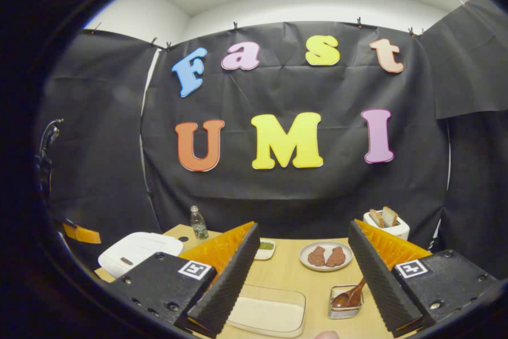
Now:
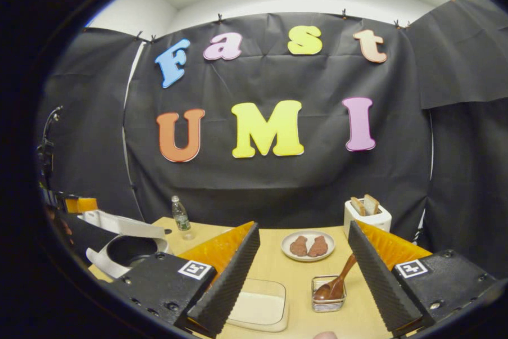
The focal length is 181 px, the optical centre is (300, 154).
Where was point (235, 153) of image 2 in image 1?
[255, 164]
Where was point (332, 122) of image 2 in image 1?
[351, 134]
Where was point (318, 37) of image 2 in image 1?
[336, 47]
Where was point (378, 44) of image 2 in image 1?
[394, 53]
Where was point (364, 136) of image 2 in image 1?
[383, 148]
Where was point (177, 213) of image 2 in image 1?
[196, 222]
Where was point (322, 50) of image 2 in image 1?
[339, 61]
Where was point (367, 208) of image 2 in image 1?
[386, 220]
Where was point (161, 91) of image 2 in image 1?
[179, 100]
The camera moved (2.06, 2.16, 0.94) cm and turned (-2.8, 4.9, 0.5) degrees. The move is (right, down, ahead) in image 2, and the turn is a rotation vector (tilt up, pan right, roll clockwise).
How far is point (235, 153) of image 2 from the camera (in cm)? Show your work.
Same point in image 1: (255, 164)
Lens distortion: small
With the camera's turn undone = (255, 164) rotated by (2.8, -4.9, -0.5) degrees = (238, 156)
Shift in x = 238 - 235 = 3 px, too small to triangulate
Depth by eye: about 84.1 cm
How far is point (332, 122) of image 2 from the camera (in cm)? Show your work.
Same point in image 1: (351, 134)
Lens distortion: too large to triangulate
Depth by eye: about 87.4 cm
